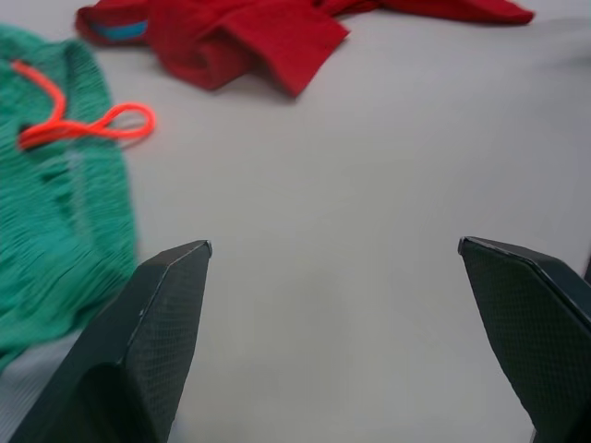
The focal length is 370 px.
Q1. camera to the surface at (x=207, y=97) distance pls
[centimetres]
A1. Approximately 25.9 cm.

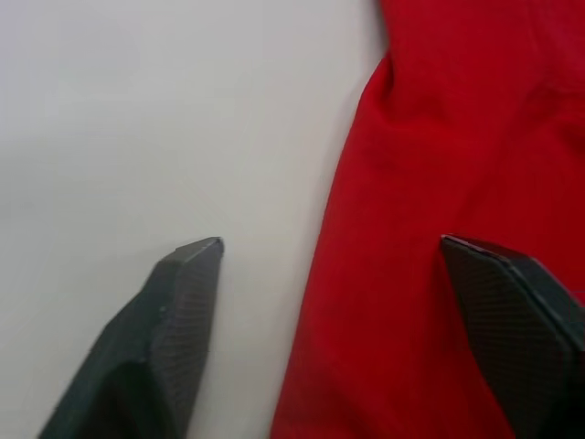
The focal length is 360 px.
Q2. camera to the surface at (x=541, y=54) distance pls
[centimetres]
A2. Approximately 12.4 cm.

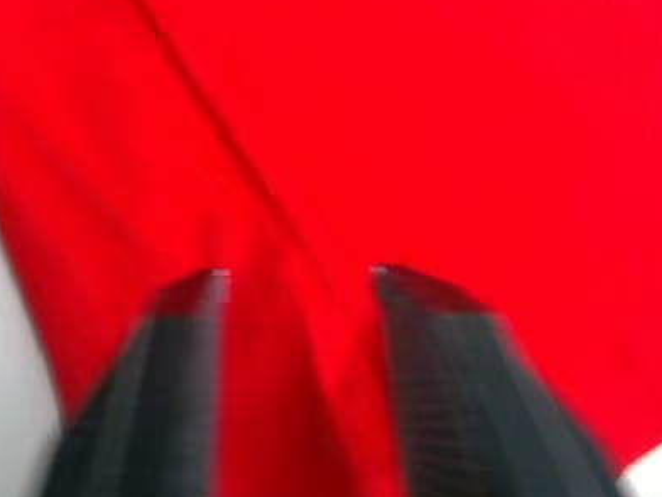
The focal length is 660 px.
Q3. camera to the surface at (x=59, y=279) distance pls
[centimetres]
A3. Approximately 12.0 cm.

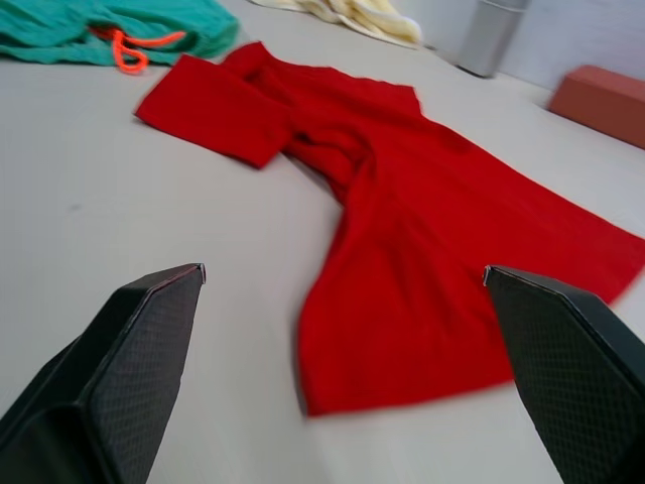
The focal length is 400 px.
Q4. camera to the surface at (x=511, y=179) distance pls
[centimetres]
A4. Approximately 37.2 cm.

